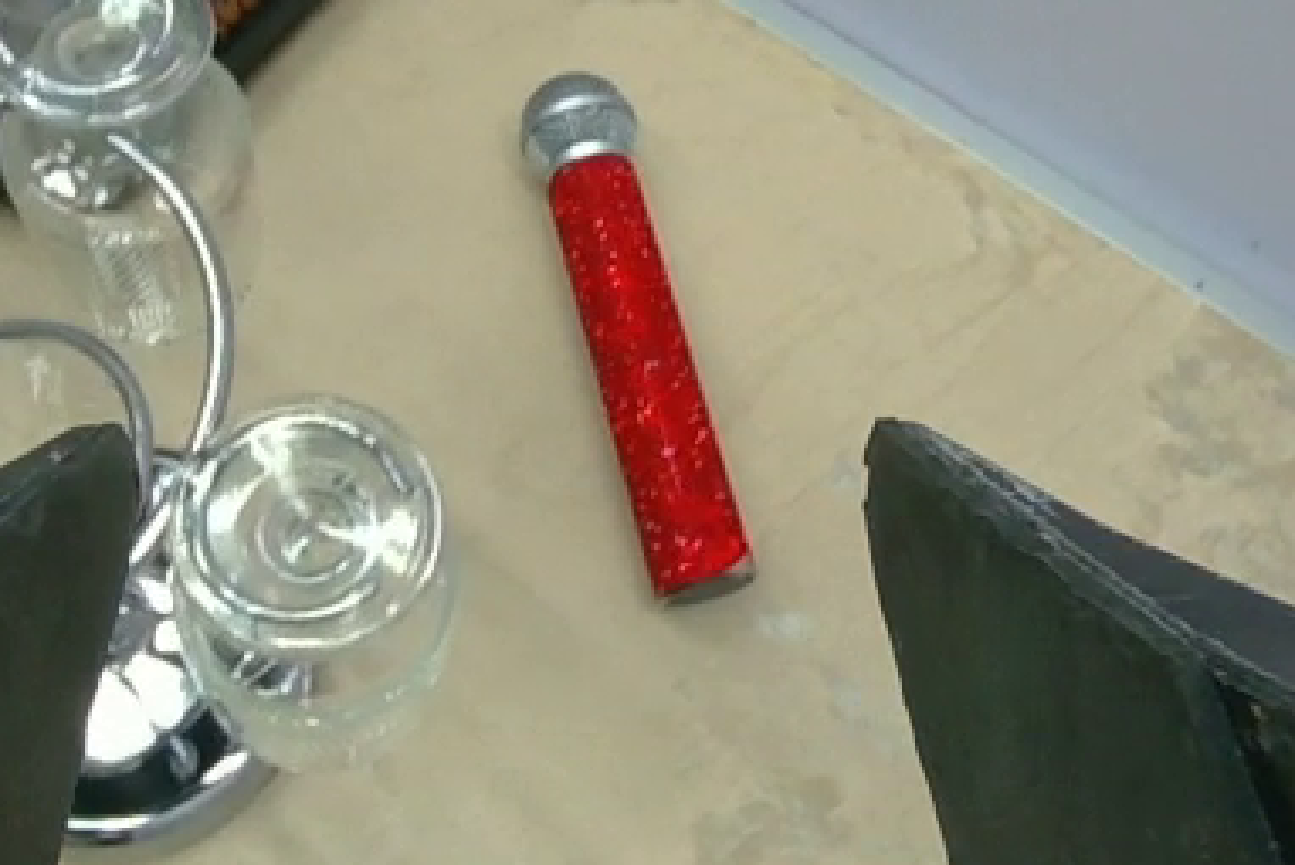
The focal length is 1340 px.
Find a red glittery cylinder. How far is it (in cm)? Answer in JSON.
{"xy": [679, 493], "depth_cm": 49.7}
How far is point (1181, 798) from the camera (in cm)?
7.9
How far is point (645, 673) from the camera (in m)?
0.496
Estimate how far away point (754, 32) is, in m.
0.655
